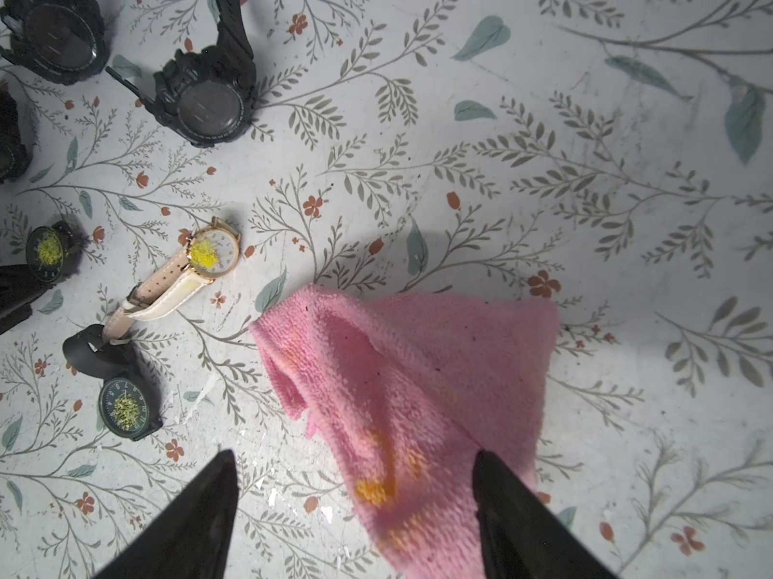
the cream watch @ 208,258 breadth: 27 millimetres
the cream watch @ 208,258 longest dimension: 117 millimetres
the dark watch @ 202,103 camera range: 190 millimetres
